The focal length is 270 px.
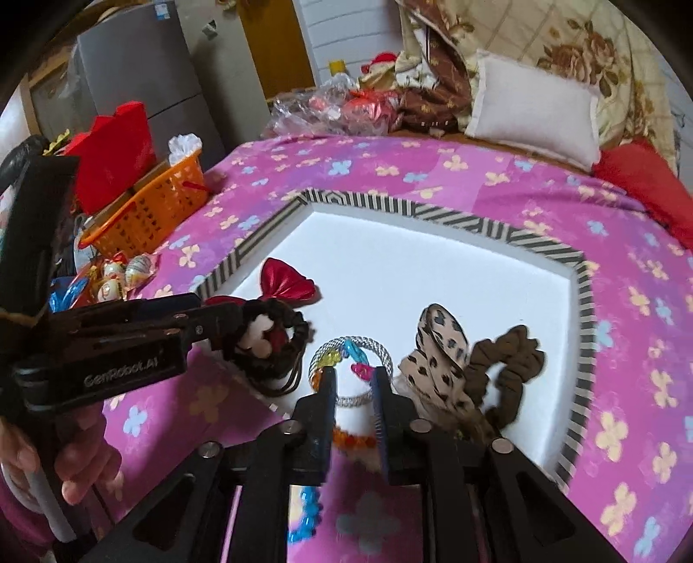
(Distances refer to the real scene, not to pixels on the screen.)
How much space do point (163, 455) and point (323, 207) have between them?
331mm

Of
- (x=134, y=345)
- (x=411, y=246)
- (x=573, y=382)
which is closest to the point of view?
(x=134, y=345)

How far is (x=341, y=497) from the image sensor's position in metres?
0.137

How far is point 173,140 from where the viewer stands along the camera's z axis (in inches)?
15.54

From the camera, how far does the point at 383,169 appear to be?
409 millimetres

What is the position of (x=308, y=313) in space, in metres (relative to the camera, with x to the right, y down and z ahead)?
(-0.036, 0.005, 0.234)

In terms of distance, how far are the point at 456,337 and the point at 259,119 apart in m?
1.575

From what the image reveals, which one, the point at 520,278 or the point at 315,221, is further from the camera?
the point at 315,221

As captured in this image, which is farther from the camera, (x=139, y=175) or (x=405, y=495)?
(x=139, y=175)

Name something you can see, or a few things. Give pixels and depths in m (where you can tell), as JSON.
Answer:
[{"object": "red bow", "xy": [288, 282], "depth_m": 0.240}, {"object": "orange basket", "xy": [152, 208], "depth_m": 0.386}, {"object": "leopard-print hair tie", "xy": [438, 347]}, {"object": "blue bead string", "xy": [308, 511]}, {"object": "brown scrunchie", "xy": [507, 364], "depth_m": 0.148}]

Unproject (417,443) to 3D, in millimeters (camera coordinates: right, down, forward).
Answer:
(20, 40, 69)

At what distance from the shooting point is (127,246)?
1.188 feet

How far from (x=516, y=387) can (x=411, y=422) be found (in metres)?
0.103

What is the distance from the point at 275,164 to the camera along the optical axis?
1.760 feet

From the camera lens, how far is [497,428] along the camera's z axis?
0.129m

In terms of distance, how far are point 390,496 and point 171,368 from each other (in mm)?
140

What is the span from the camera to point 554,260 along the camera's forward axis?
0.197m

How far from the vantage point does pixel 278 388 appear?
7.65 inches
